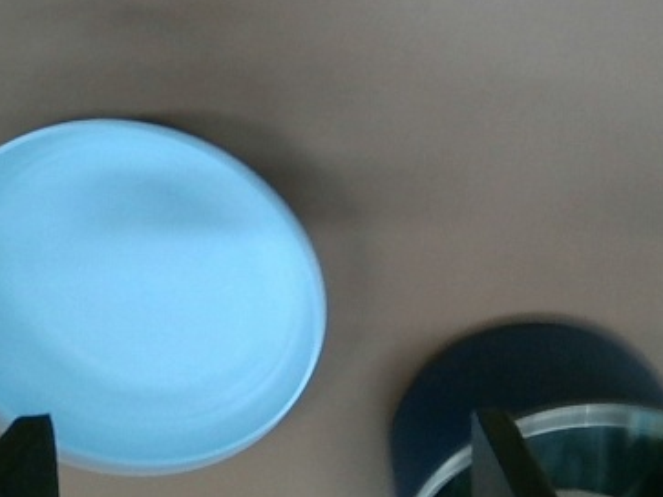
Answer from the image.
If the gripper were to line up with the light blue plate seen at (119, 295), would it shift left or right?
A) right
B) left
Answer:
B) left
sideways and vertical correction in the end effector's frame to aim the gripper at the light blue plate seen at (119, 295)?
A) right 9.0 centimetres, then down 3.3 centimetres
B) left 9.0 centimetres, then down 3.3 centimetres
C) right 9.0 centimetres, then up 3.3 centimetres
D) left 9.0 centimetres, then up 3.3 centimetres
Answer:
B) left 9.0 centimetres, then down 3.3 centimetres
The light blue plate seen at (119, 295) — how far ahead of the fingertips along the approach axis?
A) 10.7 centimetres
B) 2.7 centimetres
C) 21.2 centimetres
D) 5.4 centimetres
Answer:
C) 21.2 centimetres
